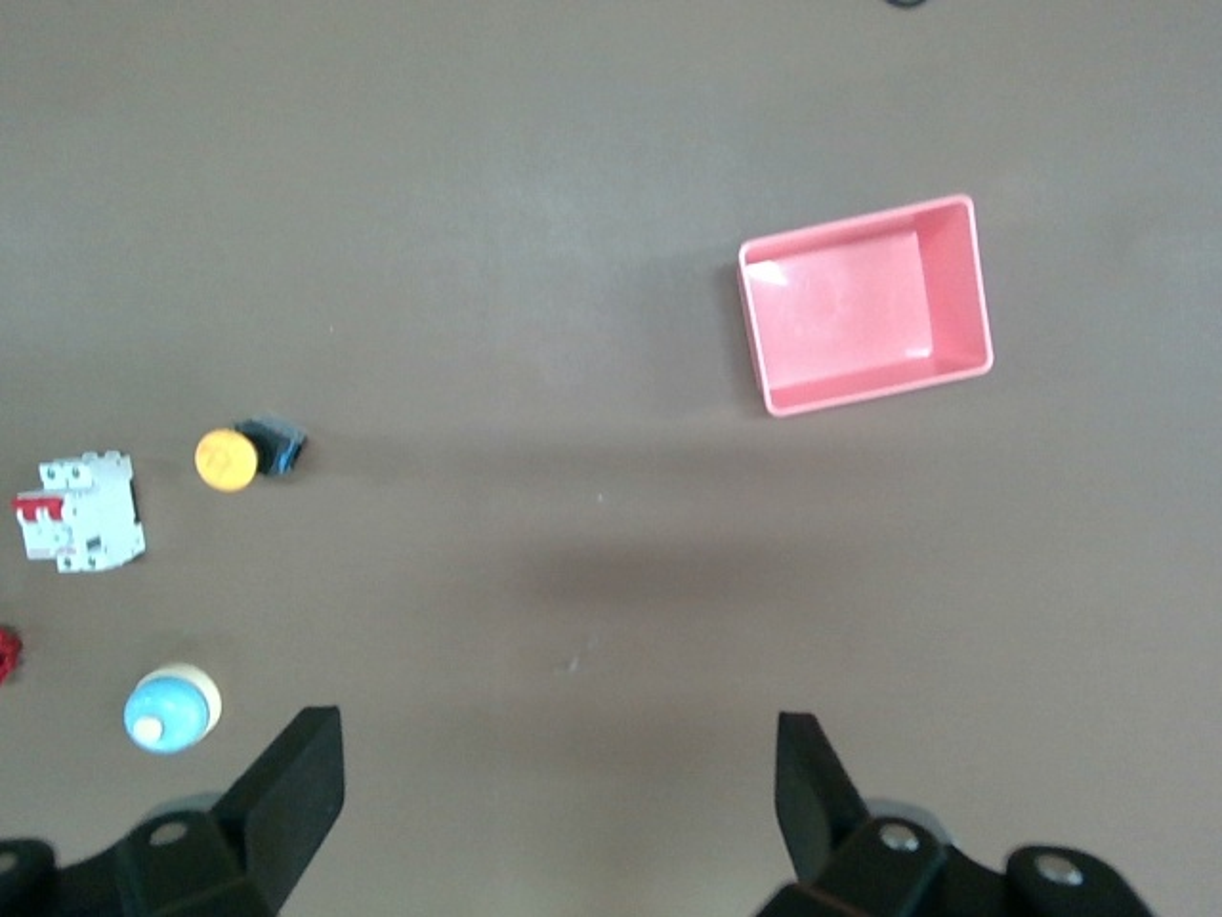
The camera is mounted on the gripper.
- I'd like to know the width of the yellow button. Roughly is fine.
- Just about 39 mm.
